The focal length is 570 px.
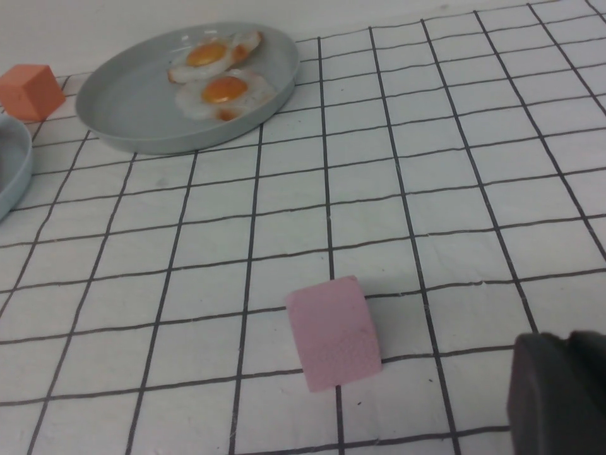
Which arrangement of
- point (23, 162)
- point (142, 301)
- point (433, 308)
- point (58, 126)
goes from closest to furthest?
1. point (433, 308)
2. point (142, 301)
3. point (23, 162)
4. point (58, 126)

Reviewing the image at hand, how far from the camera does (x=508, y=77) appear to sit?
0.433 meters

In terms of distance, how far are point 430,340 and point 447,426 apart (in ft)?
0.145

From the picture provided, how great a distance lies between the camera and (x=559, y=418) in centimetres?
8.2

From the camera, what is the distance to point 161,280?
0.340 m

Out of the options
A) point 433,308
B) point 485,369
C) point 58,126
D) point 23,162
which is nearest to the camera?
point 485,369

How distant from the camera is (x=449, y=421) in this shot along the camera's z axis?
0.241 metres

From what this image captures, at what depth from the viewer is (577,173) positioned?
339mm

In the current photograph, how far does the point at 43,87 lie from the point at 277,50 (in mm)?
202

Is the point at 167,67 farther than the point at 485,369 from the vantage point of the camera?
Yes

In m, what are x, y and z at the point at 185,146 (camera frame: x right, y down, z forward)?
(-0.087, -0.060, 0.429)

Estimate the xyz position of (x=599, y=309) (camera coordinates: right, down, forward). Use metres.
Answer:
(0.141, 0.039, 0.267)

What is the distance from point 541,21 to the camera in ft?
1.589

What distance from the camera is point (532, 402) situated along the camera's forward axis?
0.282ft

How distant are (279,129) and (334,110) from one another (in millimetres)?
46

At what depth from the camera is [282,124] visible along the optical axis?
0.442 meters

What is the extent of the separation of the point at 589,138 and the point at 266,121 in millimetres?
232

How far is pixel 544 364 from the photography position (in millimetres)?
94

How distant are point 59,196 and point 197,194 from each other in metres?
0.106

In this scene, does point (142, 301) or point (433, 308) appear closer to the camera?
point (433, 308)

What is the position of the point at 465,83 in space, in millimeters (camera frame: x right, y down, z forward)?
(125, -111, 437)

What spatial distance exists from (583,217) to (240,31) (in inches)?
13.90
